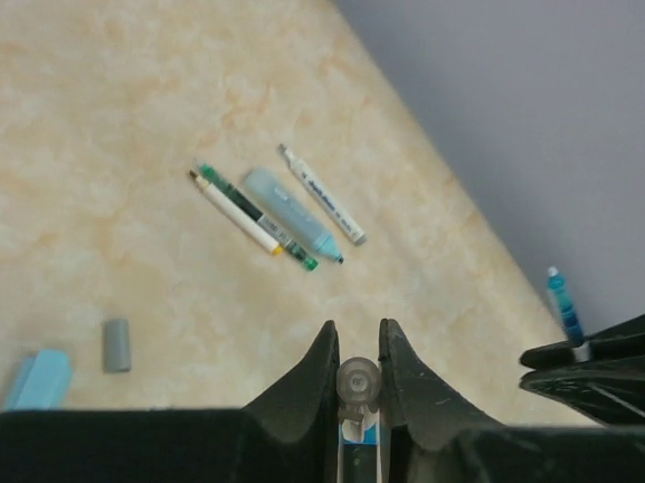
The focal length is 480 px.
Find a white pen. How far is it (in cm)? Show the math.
Location: (301, 170)
Opposite edges: (279, 145), (363, 242)
Size in pixels = √((363 − 279)² + (242 − 145)²) = 128 px
Real size ≈ 11.2 cm
Distance from the camera = focal length × real size ÷ size in pixels = 480 × 11.2 ÷ 128 = 42.0 cm
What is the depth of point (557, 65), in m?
0.52
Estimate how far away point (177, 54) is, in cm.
39.5
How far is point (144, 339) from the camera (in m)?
0.30
